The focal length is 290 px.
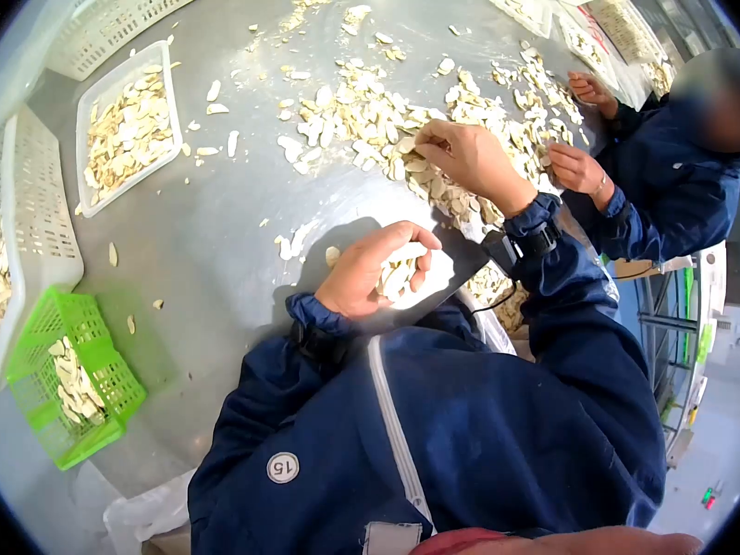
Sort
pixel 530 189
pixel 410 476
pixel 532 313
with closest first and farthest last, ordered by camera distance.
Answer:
pixel 410 476 < pixel 530 189 < pixel 532 313

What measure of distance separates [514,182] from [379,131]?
194 millimetres

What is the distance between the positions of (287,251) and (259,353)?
0.131m

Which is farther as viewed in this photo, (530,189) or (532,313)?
(532,313)

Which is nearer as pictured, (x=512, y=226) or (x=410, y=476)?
(x=410, y=476)

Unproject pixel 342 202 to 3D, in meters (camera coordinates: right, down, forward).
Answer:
(-0.036, -0.098, 0.362)

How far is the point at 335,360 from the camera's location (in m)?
0.315

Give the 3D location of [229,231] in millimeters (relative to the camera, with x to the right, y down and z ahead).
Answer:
(-181, -58, 333)

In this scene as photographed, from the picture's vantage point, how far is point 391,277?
30.5cm

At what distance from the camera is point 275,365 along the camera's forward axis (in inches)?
11.19

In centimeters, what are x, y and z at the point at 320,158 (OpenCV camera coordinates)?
(-6.5, -15.7, 35.1)

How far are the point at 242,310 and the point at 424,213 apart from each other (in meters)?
0.279

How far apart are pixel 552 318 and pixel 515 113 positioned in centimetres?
37.6

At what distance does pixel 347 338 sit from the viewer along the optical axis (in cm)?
32.0

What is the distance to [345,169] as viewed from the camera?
0.360 metres

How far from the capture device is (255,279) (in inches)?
13.65

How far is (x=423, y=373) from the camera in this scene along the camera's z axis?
0.218 meters

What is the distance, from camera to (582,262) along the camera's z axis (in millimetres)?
262

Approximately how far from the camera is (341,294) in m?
0.302

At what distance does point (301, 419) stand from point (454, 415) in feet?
0.452

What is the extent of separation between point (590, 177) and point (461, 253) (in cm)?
28.8

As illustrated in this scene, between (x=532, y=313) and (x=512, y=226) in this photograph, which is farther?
(x=532, y=313)

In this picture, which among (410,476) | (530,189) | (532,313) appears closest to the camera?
(410,476)
